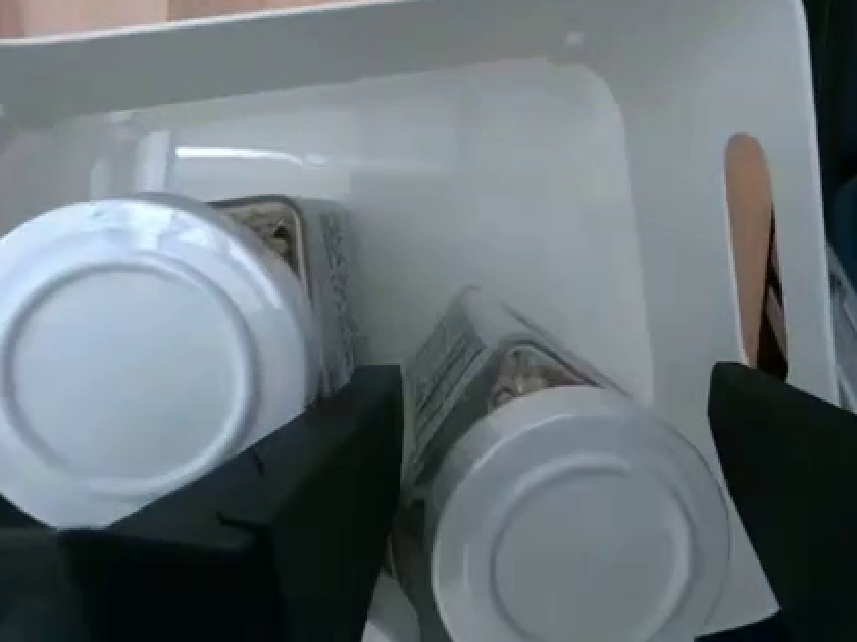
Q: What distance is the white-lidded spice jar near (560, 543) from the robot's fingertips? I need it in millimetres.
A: 26
